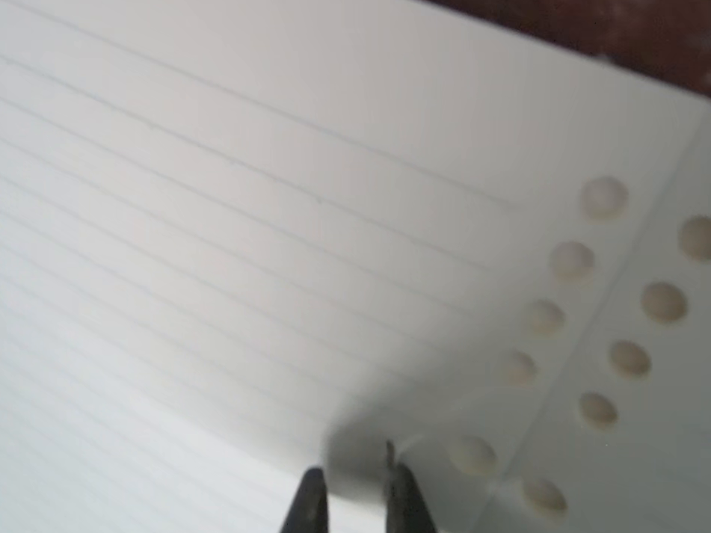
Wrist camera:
closer to viewer the surface at (x=205, y=302) vs the surface at (x=665, y=374):
The surface at (x=665, y=374)
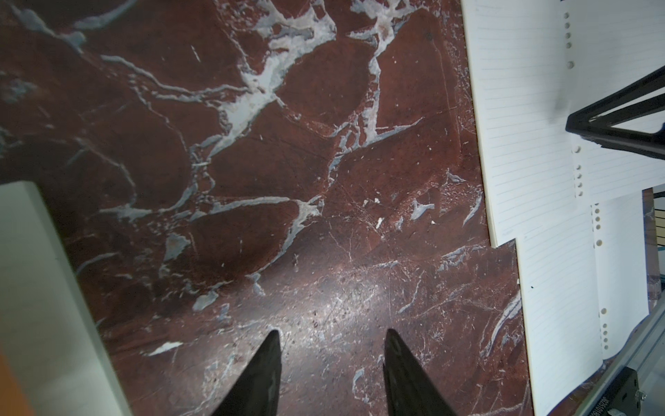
closer to viewer the surface at (x=565, y=394) vs the surface at (x=134, y=331):
The surface at (x=134, y=331)
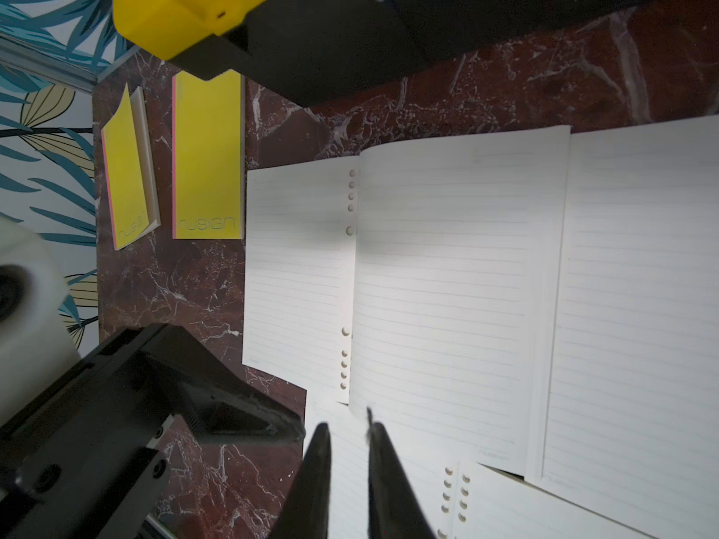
closer to viewer the surface at (x=636, y=72) vs the surface at (x=316, y=104):
The surface at (x=636, y=72)
